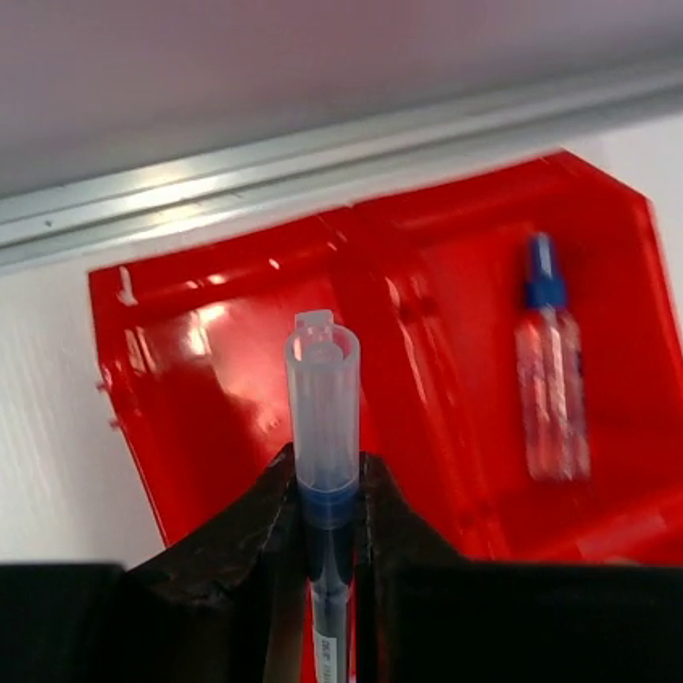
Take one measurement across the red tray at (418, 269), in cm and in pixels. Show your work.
Real size: about 23.9 cm
Opposite edges: (145, 486), (682, 353)
Apparent size = sqrt((682 - 145)^2 + (486 - 353)^2) = 553 px
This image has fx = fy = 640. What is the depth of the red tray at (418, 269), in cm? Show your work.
Distance = focal length * real size / apparent size = 640 * 23.9 / 553 = 27.7 cm
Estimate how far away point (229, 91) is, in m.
0.276
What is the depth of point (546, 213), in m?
0.319
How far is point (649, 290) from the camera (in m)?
0.288
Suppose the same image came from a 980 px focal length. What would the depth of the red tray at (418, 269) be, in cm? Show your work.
Distance = focal length * real size / apparent size = 980 * 23.9 / 553 = 42.4 cm
